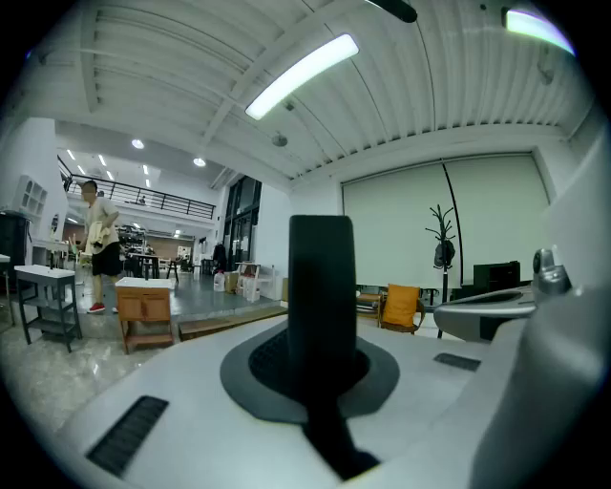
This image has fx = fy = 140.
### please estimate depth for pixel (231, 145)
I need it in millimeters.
1997 mm

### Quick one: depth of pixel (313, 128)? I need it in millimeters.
1737 mm

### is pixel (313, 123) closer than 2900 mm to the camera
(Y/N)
Y

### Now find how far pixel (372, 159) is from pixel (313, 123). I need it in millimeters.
1079 mm

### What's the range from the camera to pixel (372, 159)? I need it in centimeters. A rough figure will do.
201 cm

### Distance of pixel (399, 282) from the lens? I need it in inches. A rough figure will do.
74 in

